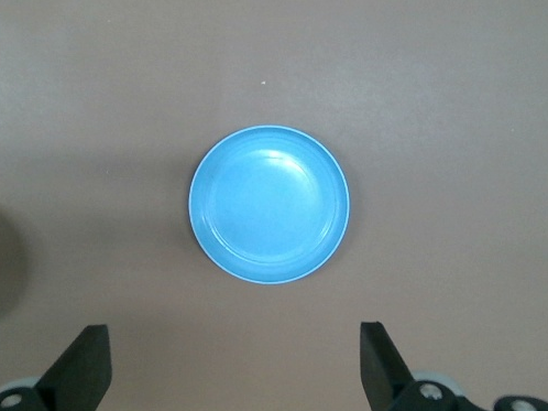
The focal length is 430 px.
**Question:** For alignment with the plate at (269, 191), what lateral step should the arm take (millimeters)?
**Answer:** Right: 21 millimeters.

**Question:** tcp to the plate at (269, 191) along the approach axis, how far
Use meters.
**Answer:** Approx. 0.376 meters.

